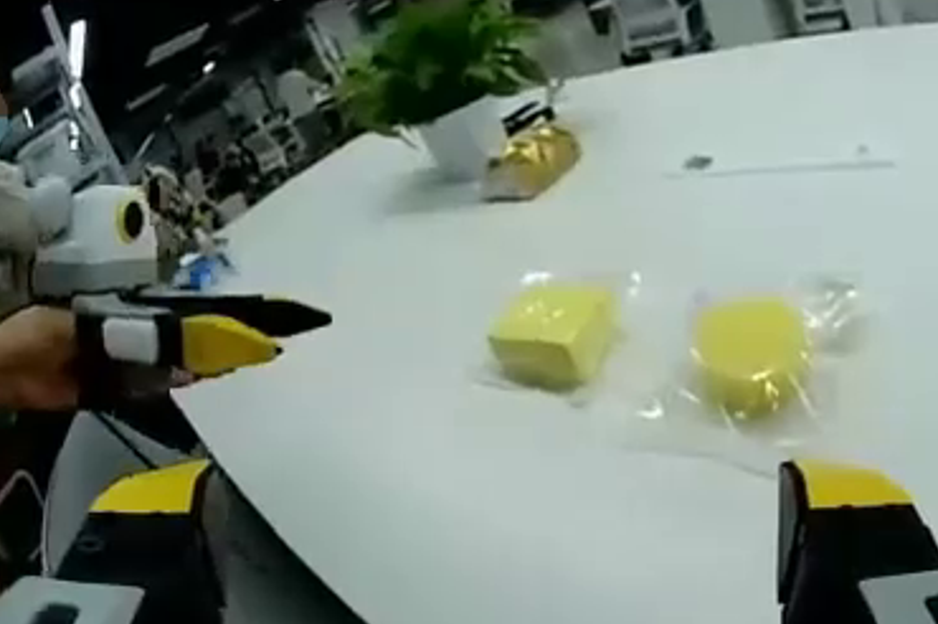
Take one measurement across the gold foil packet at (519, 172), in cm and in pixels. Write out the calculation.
True span ≈ 15.7 cm
Edge pixels: (488, 199), (567, 131)
Span in pixels = √((567 - 488)² + (199 - 131)²) = 104 px
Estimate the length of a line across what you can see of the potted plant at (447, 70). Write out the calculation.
True span ≈ 25.7 cm
Edge pixels: (415, 128), (486, 1)
Span in pixels = √((486 - 415)² + (128 - 1)²) = 145 px
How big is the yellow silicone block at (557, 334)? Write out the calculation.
True span ≈ 9.9 cm
Edge pixels: (490, 334), (614, 334)
Span in pixels = 614 - 490 = 124 px
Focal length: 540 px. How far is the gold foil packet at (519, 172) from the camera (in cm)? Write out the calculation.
Distance = focal length × true span / span in pixels = 540 × 15.7 / 104 = 81.5 cm
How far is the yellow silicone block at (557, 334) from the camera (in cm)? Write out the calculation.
Distance = focal length × true span / span in pixels = 540 × 9.9 / 124 = 43.1 cm
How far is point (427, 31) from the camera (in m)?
0.84
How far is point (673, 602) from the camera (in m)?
0.21
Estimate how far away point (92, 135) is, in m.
1.89
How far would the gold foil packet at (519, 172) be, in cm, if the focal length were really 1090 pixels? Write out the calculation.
Distance = focal length × true span / span in pixels = 1090 × 15.7 / 104 = 164.5 cm
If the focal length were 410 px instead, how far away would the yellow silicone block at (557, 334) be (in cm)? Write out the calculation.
Distance = focal length × true span / span in pixels = 410 × 9.9 / 124 = 32.7 cm
